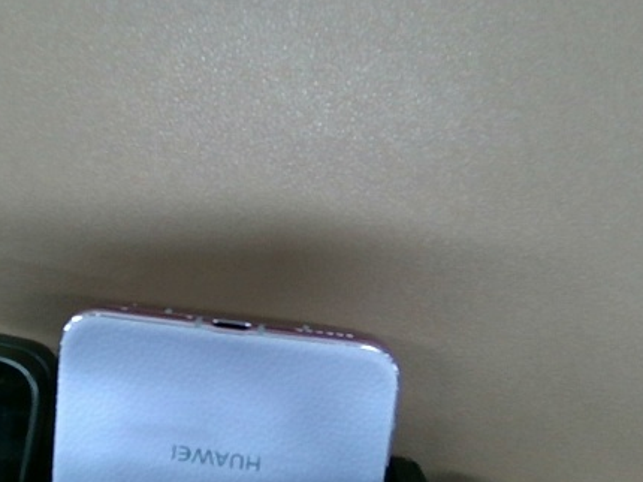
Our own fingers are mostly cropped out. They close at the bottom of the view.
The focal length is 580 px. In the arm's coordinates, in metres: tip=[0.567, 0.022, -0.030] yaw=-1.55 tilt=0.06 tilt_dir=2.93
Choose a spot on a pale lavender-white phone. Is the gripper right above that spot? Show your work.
Pale lavender-white phone: pixel (228, 451)
Going straight down, the gripper lands at: (218, 474)
Error right in the image ≈ 0.007 m
Error up in the image ≈ 0.026 m
Image right, in the arm's axes = (cos(yaw), sin(yaw)) = (cos(-1.55), sin(-1.55)) = (0.021, -1.000)
Image up, in the arm's axes = (-sin(yaw), cos(yaw)) = (1.000, 0.021)
Move = error right * image right + error up * image up = 0.007 * (0.021, -1.000) + 0.026 * (1.000, 0.021) = (0.026, -0.006) m
Goal = tip + move = (0.567, 0.022) + (0.026, -0.006) = (0.593, 0.016) m
Length of the move = sqrt(0.026^2 + (-0.006)^2) = 0.027 m
Lined up (within 0.02 m)? 0.027 >= 0.02, so no
